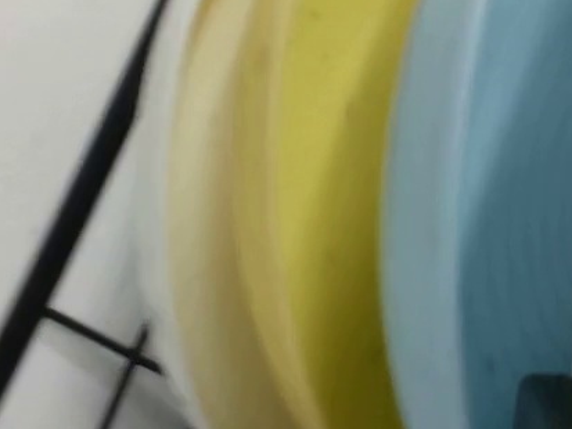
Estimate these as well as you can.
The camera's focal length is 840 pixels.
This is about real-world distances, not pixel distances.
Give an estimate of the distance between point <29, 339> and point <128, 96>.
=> 9.0cm
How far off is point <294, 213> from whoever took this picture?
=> 15.2cm
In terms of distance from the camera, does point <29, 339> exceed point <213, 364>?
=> yes
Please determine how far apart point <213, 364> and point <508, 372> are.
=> 6.4cm
